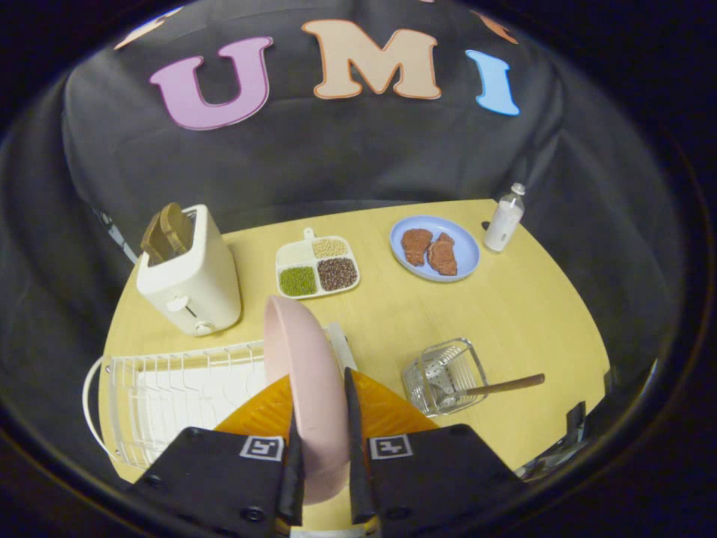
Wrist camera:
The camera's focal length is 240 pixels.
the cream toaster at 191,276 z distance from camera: 0.283 m
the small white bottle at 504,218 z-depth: 0.486 m
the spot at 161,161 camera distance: 0.437 m
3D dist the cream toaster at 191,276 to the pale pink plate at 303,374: 0.286 m
